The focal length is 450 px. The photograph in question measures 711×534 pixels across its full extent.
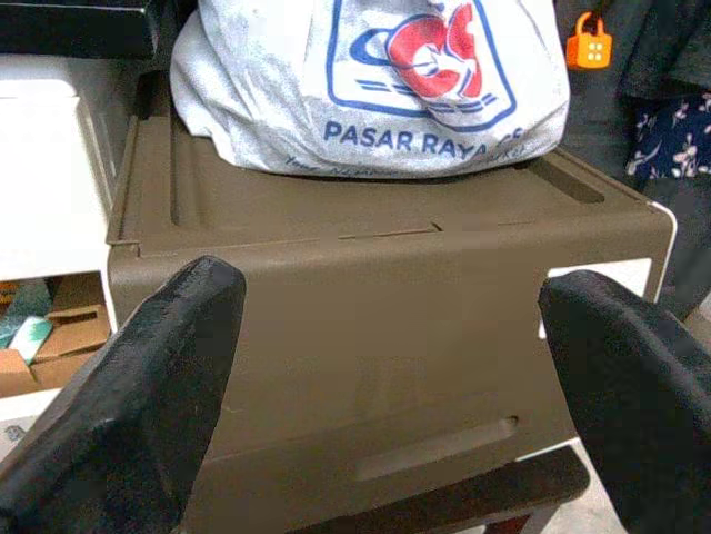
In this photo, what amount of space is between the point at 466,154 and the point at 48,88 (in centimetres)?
31.7

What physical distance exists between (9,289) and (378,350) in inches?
18.23

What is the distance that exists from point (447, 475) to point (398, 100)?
0.952 ft

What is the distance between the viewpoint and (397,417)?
1.015ft

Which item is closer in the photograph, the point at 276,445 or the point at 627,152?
the point at 276,445

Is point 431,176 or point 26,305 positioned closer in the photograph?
point 431,176

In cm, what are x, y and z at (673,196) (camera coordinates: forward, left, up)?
(97.7, -70.1, 15.0)

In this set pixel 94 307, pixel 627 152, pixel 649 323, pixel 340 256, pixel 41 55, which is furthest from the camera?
pixel 627 152

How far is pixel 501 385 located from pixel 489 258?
105mm

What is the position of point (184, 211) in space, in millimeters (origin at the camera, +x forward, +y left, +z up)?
(283, 109, 33)

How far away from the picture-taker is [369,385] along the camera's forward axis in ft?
0.953

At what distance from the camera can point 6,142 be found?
1.053 ft

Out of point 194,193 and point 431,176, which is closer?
point 194,193

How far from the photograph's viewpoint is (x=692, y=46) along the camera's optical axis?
67.1 cm

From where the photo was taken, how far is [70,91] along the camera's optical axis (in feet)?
1.072

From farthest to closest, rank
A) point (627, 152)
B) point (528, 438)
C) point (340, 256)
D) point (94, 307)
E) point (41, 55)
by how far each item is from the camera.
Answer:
point (627, 152), point (94, 307), point (528, 438), point (41, 55), point (340, 256)

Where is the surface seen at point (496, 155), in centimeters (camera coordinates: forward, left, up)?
(38.3, -12.1, 9.4)

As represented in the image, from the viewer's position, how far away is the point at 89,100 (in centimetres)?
35.1

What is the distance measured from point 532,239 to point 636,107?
0.713 metres

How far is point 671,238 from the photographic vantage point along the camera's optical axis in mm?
341

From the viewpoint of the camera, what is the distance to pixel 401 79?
0.329m

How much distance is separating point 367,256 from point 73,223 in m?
0.265

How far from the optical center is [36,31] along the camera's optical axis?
11.61 inches
